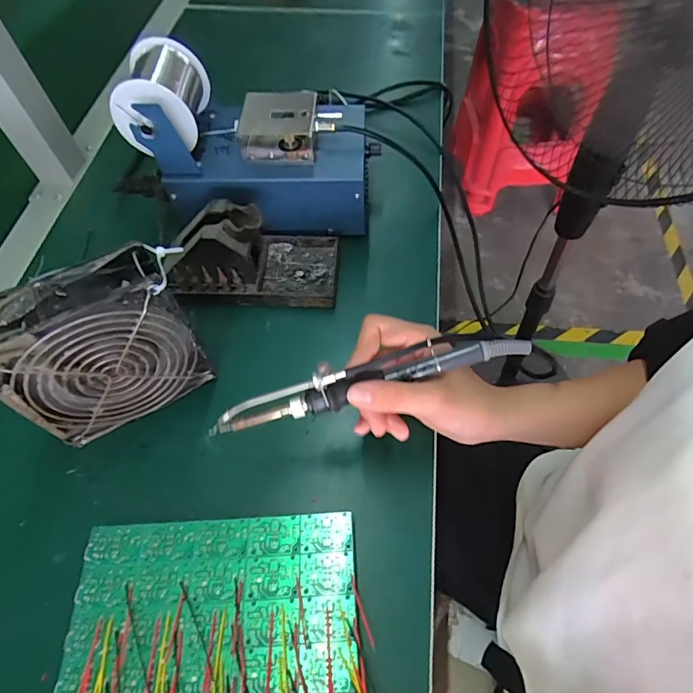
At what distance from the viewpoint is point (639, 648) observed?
0.209 metres

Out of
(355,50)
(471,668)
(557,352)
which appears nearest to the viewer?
(471,668)

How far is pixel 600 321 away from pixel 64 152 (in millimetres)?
1319

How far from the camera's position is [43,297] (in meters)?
0.288

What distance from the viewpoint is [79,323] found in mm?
283

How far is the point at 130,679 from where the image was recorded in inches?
10.32

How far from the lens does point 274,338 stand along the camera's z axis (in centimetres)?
41.4

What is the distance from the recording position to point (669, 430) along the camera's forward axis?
24.0 cm

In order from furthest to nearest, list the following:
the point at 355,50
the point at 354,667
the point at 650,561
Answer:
the point at 355,50 > the point at 354,667 > the point at 650,561

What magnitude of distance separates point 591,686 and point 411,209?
438mm

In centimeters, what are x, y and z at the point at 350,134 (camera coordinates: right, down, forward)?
(0.5, -18.9, 43.4)

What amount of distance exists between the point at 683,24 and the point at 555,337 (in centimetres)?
100.6

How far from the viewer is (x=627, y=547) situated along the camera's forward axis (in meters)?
0.229

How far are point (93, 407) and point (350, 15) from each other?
0.702 meters

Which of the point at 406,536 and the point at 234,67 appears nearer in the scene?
the point at 406,536

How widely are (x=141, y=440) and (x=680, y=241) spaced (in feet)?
5.443

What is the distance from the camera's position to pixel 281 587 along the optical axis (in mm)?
286

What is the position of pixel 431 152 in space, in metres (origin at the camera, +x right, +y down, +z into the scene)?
(0.101, -0.226, 0.558)

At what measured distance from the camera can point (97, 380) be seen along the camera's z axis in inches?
12.65

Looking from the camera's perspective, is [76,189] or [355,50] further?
[355,50]

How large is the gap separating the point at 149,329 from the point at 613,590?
1.038 ft

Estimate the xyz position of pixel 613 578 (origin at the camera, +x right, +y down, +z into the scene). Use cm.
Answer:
(14.2, 12.4, 23.2)

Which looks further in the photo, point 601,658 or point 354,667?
point 354,667
